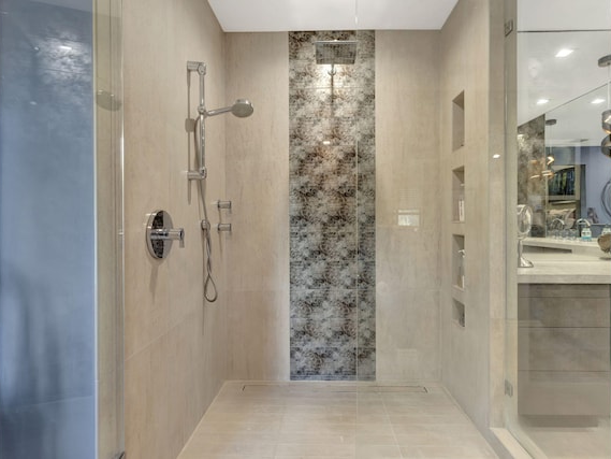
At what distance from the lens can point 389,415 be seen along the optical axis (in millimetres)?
1819

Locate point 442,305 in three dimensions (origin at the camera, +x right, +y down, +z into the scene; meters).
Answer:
(0.63, 0.35, 1.78)

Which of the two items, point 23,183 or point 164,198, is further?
point 164,198

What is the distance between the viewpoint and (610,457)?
1.35 m

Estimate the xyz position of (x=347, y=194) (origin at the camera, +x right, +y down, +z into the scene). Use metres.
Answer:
(0.30, -0.25, 2.78)

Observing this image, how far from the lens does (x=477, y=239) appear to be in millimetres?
1826

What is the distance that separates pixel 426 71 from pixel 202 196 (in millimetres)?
1360

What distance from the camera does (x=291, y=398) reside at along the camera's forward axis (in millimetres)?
2528

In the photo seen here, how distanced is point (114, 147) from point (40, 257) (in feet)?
0.93

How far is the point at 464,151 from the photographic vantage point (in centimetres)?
180

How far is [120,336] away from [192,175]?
1.27m

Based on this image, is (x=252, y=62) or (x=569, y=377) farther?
(x=252, y=62)

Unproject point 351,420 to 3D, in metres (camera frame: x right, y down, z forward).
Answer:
(0.26, 1.09, 2.22)

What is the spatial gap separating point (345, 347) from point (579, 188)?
179cm

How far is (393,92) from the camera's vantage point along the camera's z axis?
5.73 ft

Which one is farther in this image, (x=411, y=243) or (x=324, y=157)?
(x=324, y=157)

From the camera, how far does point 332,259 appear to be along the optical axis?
110 inches

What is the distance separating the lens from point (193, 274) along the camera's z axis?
2.17 m

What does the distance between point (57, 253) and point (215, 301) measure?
1.76 metres

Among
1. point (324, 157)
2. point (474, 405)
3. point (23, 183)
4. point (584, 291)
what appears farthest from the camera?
point (324, 157)

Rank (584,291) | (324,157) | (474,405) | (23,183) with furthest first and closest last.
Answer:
(324,157), (474,405), (584,291), (23,183)

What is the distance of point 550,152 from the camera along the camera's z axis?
1.63 meters

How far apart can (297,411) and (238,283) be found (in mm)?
945
